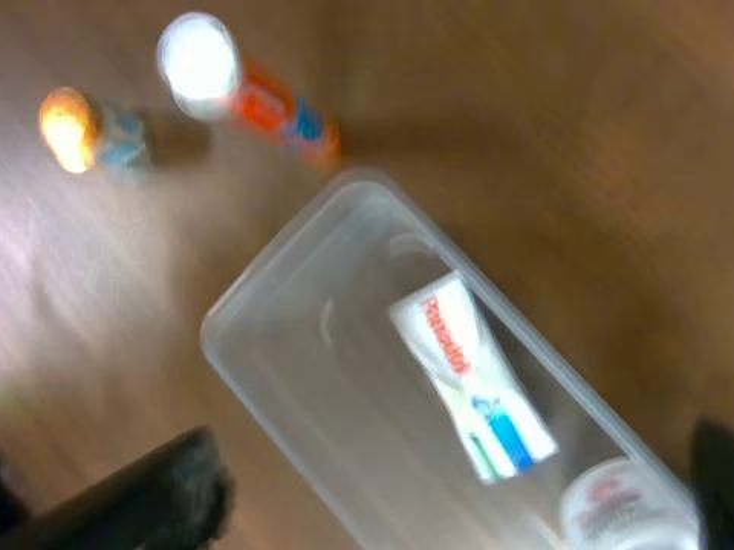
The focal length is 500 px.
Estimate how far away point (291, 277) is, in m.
0.277
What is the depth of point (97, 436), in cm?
38.8
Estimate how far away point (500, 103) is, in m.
0.328
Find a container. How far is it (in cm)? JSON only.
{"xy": [308, 353], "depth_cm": 35.5}
